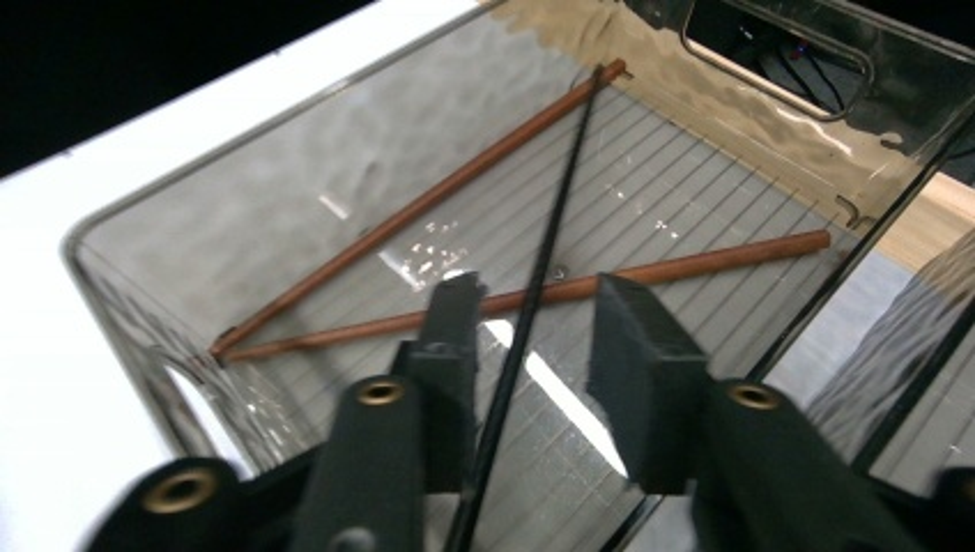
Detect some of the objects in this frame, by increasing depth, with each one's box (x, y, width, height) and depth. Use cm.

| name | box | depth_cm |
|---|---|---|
| brown wooden stick | [225, 230, 605, 131] | 20.9 |
| clear plastic bin | [64, 0, 911, 550] | 24.6 |

